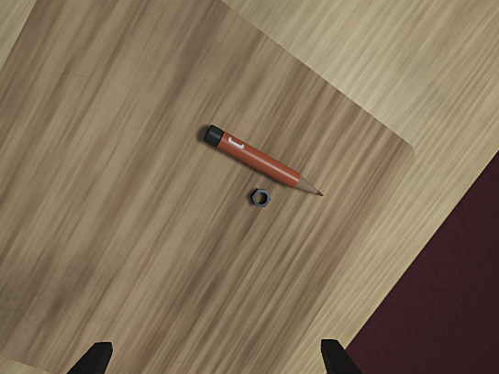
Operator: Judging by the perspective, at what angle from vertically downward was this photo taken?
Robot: 16 degrees
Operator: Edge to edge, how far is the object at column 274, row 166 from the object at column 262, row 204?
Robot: 10 millimetres
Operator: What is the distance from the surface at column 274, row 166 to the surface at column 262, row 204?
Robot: 30 millimetres
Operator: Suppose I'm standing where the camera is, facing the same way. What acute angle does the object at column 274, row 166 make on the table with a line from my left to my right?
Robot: 28 degrees
